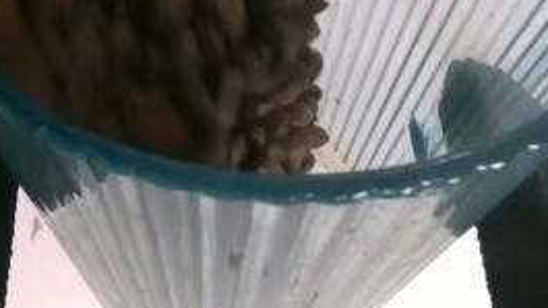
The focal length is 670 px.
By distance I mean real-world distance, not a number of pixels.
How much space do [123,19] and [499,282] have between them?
2.74 inches

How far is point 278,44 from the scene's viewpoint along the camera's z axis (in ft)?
0.392

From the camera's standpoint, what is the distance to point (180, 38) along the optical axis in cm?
10.9

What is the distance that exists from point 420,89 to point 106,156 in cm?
8.7

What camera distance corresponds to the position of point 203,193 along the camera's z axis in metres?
0.062

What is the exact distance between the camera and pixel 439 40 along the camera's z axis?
5.10 inches

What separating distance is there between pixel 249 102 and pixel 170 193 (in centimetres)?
5.5

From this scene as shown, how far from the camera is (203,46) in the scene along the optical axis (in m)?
0.111

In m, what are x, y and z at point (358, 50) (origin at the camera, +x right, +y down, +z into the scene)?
(0.018, -0.022, 0.145)

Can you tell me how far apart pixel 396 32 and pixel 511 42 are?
28mm

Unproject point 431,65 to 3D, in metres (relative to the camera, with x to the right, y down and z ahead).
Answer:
(0.029, -0.017, 0.132)

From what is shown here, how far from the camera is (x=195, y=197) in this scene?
62 mm

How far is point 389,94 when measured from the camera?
0.143 metres

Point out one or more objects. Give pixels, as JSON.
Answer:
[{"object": "ribbed translucent cup", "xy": [356, 224]}]

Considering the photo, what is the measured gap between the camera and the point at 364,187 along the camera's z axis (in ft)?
0.209
